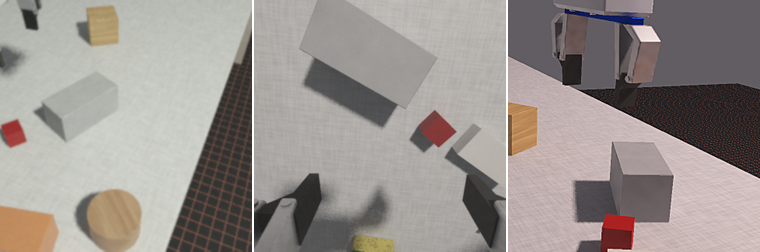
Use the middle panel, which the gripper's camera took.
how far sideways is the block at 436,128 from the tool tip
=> 5.4cm to the right
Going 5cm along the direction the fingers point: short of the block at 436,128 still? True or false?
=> true
